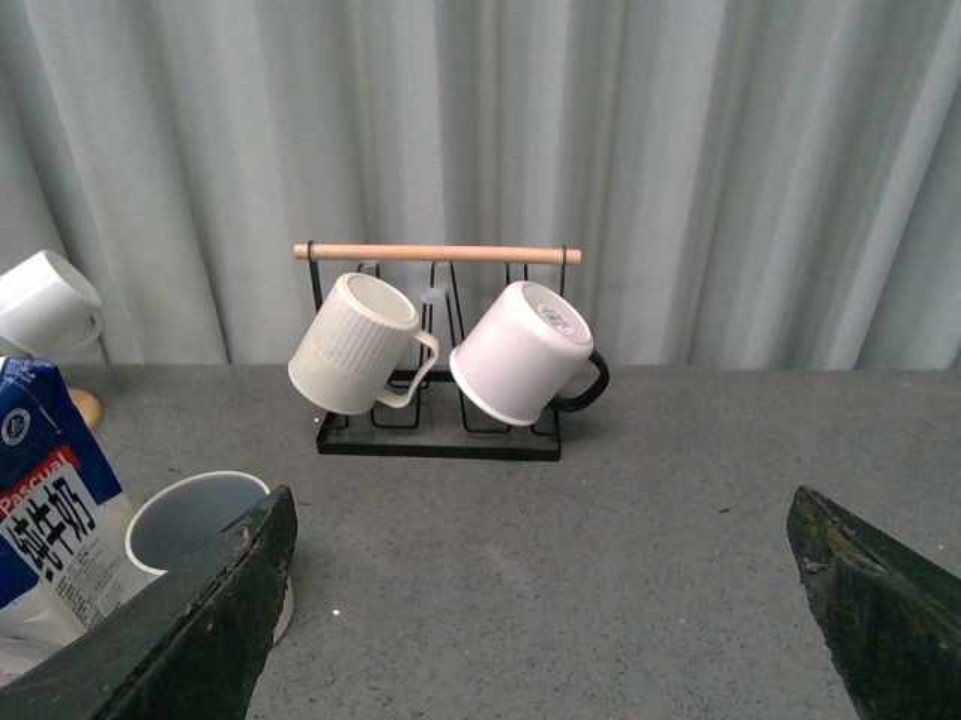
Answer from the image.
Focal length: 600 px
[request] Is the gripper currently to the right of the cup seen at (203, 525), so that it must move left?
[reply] Yes.
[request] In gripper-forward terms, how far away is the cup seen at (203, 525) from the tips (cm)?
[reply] The cup seen at (203, 525): 21.1 centimetres.
